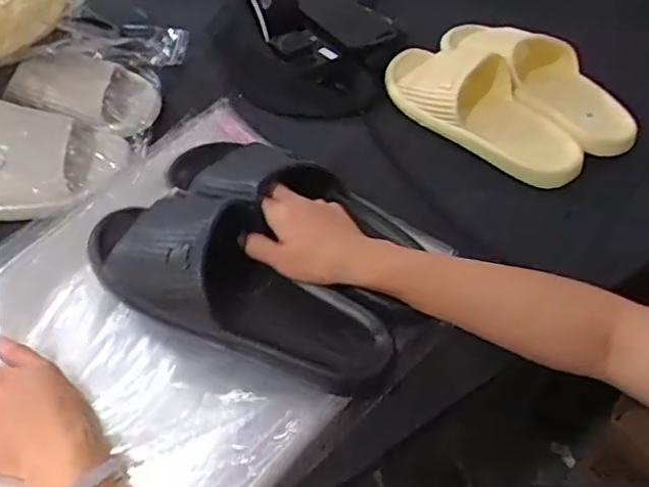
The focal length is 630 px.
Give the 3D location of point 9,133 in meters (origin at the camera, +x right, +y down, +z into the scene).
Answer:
(-0.304, -0.106, 0.603)

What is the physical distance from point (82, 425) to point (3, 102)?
13.95 inches

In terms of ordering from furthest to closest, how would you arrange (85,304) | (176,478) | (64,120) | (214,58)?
(214,58)
(64,120)
(85,304)
(176,478)

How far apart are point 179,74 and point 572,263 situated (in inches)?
20.30

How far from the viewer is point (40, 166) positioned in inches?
23.78

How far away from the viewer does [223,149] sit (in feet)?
2.05

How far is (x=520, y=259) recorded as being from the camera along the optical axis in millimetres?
698

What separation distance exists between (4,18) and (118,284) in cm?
29.6

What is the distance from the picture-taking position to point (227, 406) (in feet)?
1.54

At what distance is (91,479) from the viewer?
0.40 m

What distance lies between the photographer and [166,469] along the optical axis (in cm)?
44.5

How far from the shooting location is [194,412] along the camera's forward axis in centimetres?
47.3

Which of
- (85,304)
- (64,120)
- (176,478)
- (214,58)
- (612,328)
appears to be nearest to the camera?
(176,478)

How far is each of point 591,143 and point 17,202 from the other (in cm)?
61.1

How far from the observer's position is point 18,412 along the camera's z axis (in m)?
0.44

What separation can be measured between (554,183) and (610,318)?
8.77 inches

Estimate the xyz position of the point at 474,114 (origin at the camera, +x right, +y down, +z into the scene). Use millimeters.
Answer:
(169, -146, 705)

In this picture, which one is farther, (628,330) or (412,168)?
(412,168)

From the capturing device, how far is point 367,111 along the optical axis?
739 mm

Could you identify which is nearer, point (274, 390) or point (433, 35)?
point (274, 390)

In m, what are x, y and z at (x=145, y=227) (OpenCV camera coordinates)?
(-0.153, -0.014, 0.535)

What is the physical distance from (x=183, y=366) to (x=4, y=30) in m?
0.37

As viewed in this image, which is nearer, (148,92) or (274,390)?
(274,390)
